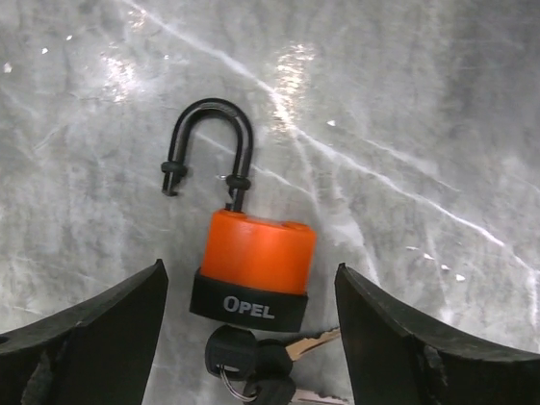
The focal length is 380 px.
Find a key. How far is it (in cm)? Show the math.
Pixel: (230, 345)
Endpoints: (206, 347), (256, 359)
Size in pixels = √((256 − 206)² + (359 − 347)²) = 51 px
Actual size ≈ 2.1 cm
Depth = focal length × actual size ÷ size in pixels = 380 × 2.1 ÷ 51 = 15.6 cm
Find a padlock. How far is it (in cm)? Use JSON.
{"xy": [251, 276], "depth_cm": 14.4}
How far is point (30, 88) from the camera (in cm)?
14.3
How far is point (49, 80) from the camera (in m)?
0.14
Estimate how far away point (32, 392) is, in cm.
6.5
